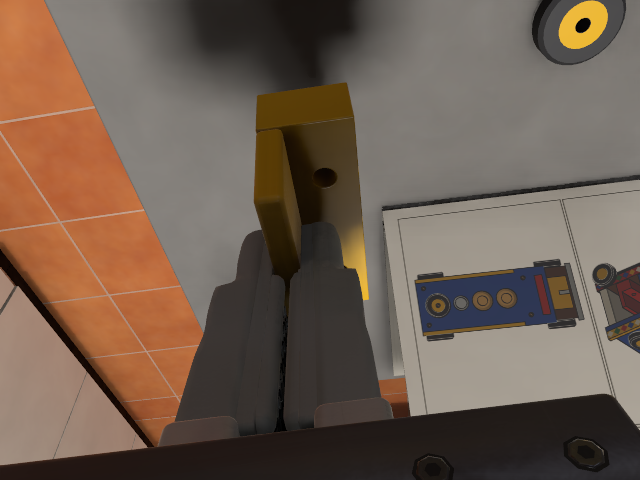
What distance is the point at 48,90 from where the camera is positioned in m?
1.141

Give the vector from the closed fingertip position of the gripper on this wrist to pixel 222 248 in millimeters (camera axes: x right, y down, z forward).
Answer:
(-60, -2, 183)

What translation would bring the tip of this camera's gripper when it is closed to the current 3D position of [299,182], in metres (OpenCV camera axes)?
(0.002, -0.024, -0.013)

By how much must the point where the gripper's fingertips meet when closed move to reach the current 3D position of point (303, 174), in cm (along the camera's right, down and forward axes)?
(0.3, -2.6, -1.5)

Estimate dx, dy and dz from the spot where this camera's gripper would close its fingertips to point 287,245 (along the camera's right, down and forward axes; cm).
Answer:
(0.0, -0.7, -3.5)

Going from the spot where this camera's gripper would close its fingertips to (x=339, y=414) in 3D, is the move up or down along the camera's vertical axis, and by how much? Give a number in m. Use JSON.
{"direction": "down", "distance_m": 0.020}

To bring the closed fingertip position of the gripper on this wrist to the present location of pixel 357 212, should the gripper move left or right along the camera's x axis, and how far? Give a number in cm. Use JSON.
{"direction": "right", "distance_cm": 1.9}

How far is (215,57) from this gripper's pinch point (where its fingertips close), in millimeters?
147

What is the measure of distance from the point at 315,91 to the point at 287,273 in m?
0.052

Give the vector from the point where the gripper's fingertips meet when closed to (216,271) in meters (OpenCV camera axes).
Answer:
(-0.067, 0.015, 0.198)

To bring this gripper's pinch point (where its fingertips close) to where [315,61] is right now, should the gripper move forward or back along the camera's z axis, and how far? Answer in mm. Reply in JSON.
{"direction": "forward", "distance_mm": 98}

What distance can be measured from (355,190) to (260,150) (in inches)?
1.39

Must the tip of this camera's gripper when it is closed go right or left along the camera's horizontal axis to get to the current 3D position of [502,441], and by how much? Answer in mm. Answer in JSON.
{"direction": "right", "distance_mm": 30}

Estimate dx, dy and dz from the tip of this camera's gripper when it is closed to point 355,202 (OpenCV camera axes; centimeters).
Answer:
(1.8, -1.9, -0.6)

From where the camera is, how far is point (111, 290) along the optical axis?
1595 mm

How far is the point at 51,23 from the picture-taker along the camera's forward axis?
3.421ft

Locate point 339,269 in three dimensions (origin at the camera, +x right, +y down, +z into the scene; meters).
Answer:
(0.005, 0.007, 0.119)

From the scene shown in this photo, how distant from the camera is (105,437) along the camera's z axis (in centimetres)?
178.5

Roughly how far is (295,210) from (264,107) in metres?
0.029

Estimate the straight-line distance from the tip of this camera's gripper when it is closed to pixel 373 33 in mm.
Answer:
146
